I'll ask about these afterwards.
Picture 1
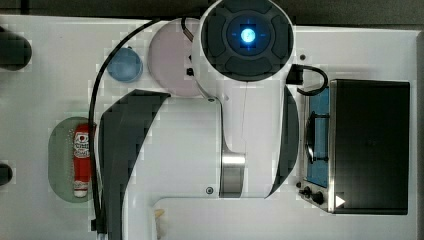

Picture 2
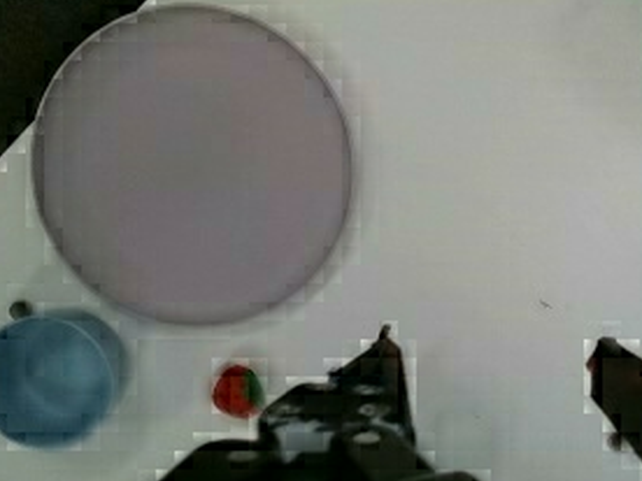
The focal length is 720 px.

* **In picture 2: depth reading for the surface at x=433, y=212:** 22.0 inches
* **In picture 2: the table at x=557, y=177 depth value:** 22.1 inches
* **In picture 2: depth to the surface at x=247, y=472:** 3.9 inches
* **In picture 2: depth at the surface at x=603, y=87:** 22.3 inches
